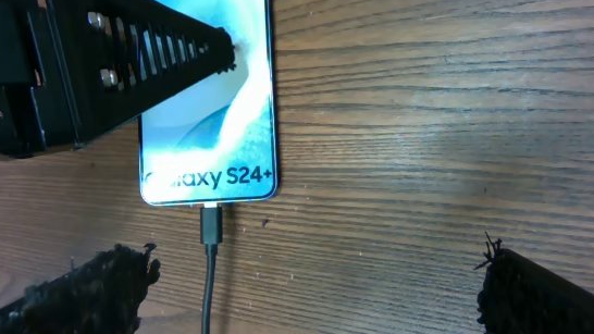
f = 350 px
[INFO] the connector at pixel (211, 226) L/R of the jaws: Left.
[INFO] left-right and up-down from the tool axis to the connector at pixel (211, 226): Left 6.3 centimetres / down 6.2 centimetres.
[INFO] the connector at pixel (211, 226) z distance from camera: 20.5 centimetres.
